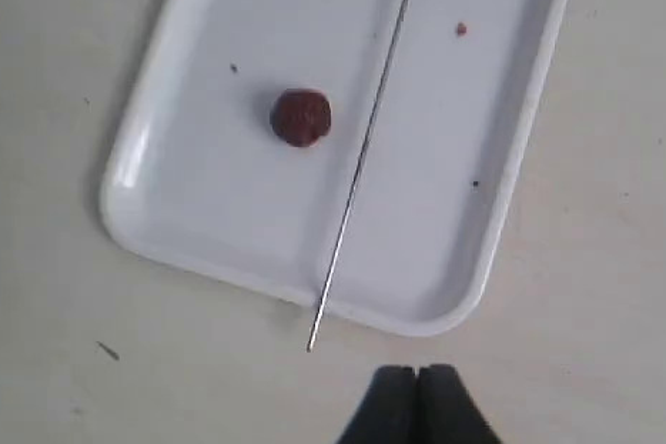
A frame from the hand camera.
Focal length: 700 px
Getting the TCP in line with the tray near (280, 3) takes 2.5 inches left and 2.1 inches up.
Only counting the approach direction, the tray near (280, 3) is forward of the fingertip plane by 10.4 inches.
